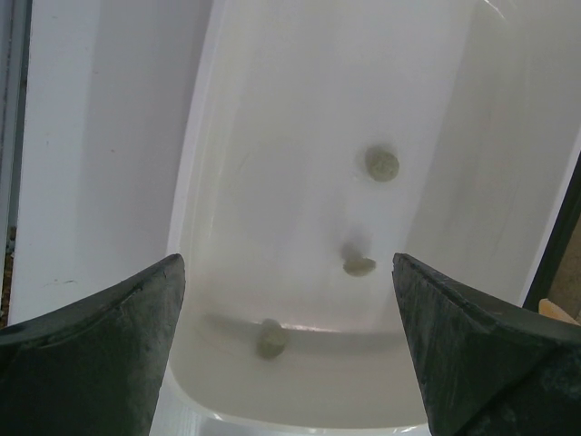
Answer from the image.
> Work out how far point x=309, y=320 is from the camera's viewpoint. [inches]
15.5
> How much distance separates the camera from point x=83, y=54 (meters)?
0.300
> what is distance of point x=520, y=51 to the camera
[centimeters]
35.7
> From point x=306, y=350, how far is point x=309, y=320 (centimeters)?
3.6
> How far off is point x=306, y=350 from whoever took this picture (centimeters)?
39.9
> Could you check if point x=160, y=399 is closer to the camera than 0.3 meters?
No.
